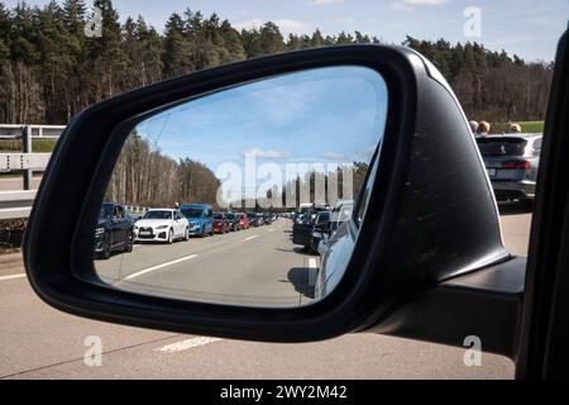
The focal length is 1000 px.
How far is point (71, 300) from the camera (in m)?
0.545
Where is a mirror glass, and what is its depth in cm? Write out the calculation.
Pixel: (245, 190)
Endpoints: (96, 271), (387, 104)
Size in pixels = sqrt((387 - 96)**2 + (271 - 104)**2) = 336 px
Actual size ~ 17.7 cm
Distance from the camera = focal length * actual size / size in pixels = 1000 * 17.7 / 336 = 52.7 cm
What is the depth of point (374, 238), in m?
0.457
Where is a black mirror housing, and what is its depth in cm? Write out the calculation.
Pixel: (388, 243)
Endpoints: (28, 232), (487, 186)
Size in pixels = sqrt((487 - 28)**2 + (232 - 186)**2) = 461 px
Actual size ~ 22.3 cm
Distance from the camera = focal length * actual size / size in pixels = 1000 * 22.3 / 461 = 48.4 cm
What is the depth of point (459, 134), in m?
0.484
